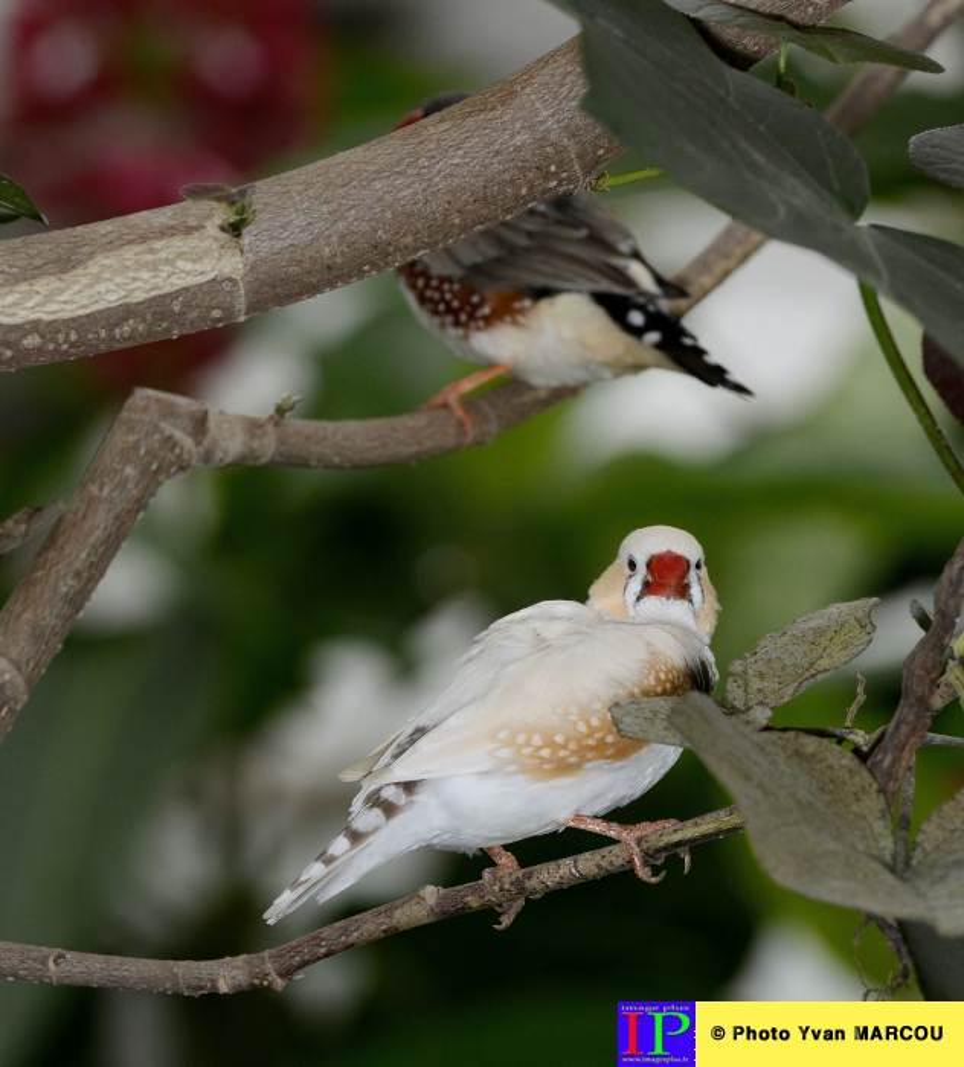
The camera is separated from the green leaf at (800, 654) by 34.2 centimetres.
